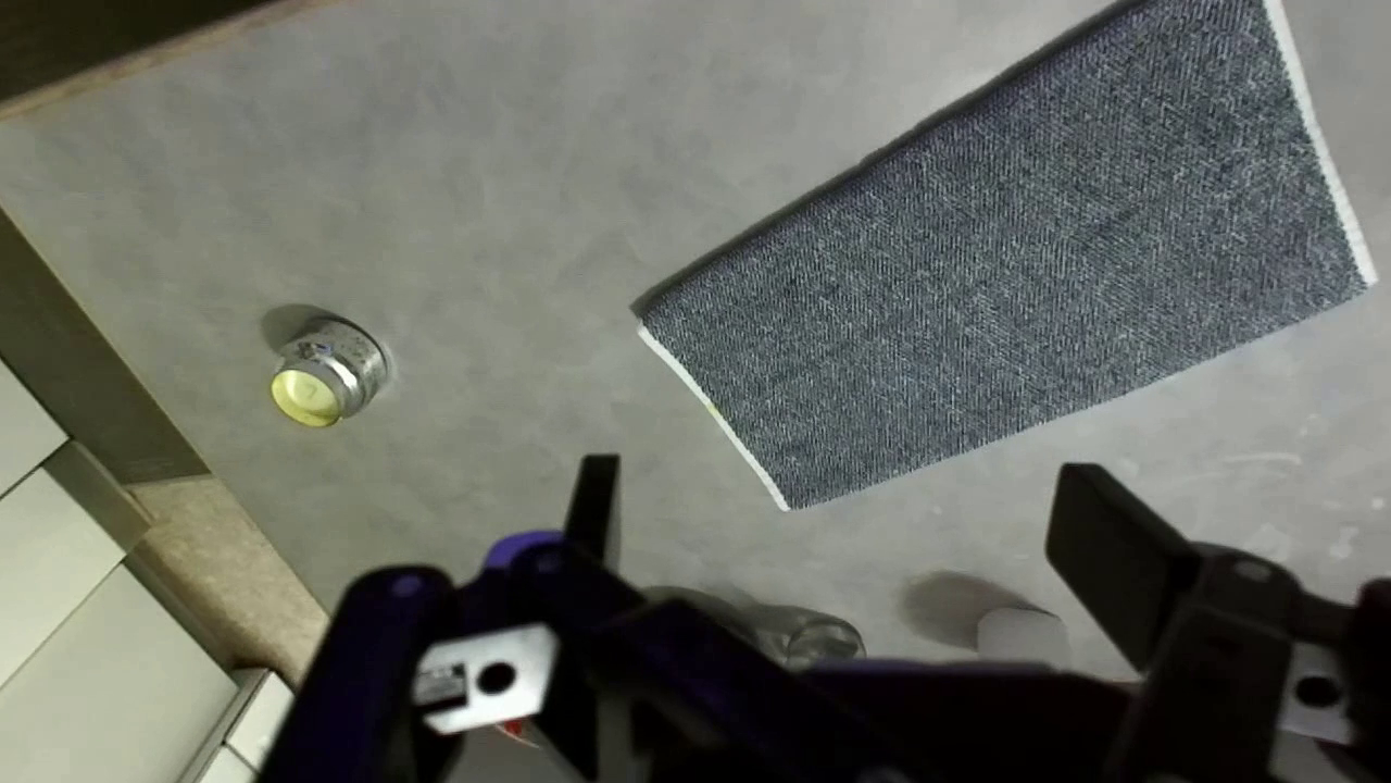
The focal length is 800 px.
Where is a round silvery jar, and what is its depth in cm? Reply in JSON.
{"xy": [347, 360], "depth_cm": 62.3}
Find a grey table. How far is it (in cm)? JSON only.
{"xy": [489, 163], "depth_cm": 55.8}
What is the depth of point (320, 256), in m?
0.62
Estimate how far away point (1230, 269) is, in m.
0.52
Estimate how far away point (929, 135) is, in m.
0.50
